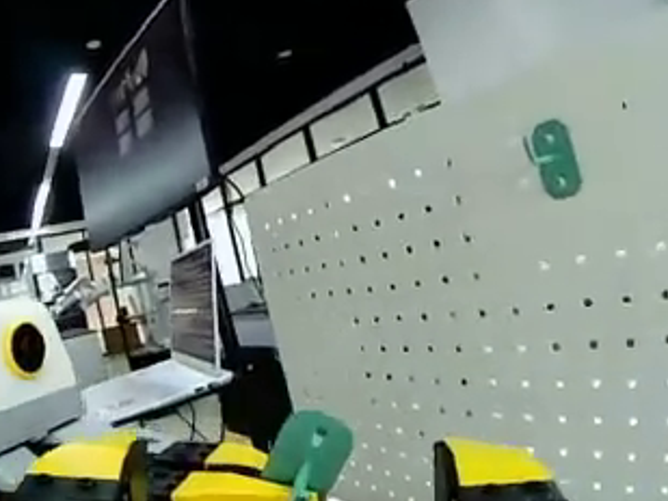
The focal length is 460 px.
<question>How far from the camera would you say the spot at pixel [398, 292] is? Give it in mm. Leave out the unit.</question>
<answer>354</answer>
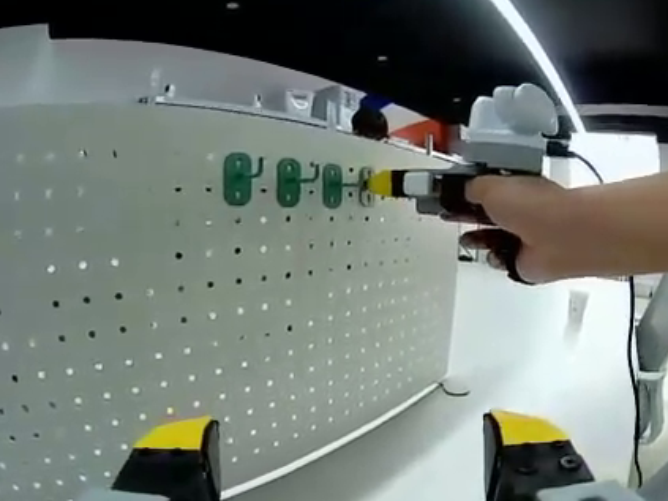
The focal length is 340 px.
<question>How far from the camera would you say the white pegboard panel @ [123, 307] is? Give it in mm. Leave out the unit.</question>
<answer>212</answer>
